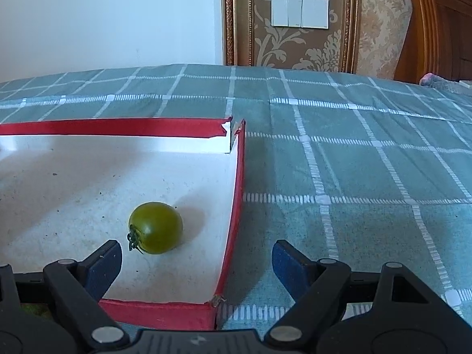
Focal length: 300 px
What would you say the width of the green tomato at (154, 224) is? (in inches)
1.3
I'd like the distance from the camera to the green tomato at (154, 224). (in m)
0.186
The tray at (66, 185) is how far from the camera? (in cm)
26.5
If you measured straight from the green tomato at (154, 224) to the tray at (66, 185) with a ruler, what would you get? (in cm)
12.6
